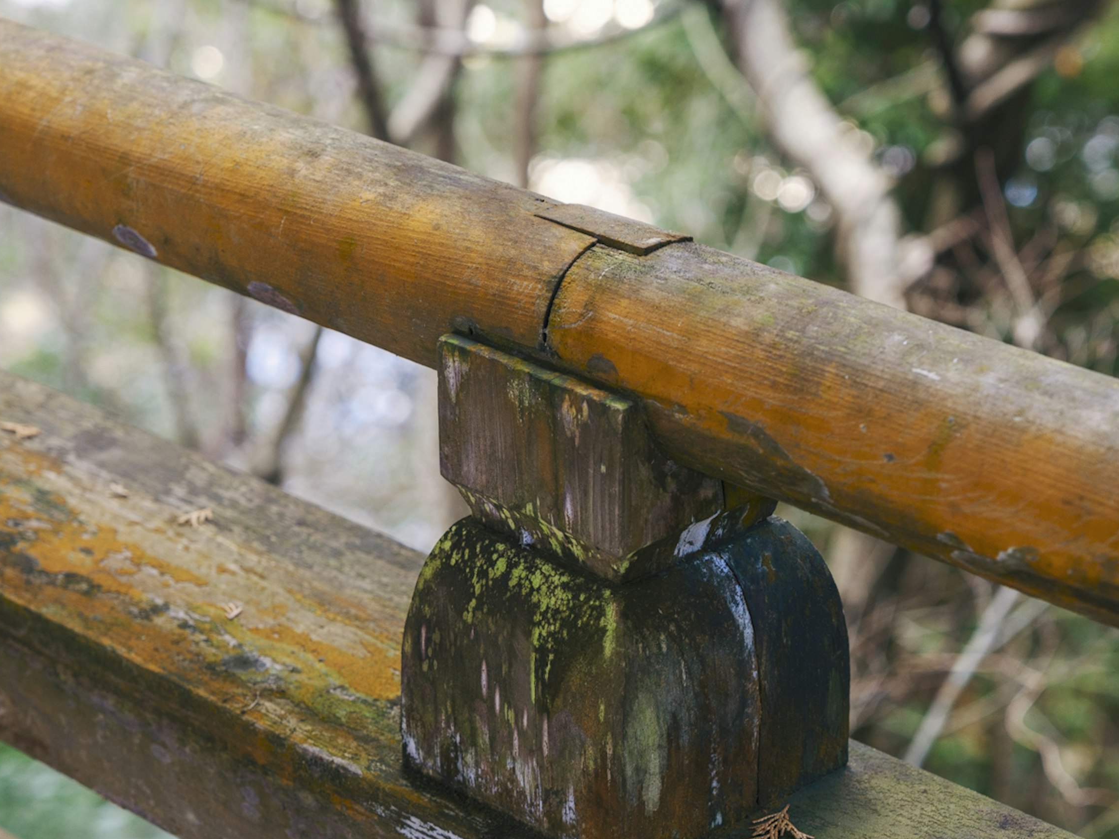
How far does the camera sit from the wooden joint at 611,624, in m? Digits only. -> 0.685
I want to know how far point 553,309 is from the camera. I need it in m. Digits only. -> 0.672
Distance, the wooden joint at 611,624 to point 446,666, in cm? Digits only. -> 7.3
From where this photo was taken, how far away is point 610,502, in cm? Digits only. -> 67.1
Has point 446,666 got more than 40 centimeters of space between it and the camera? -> yep
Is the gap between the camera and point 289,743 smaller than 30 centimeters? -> nope
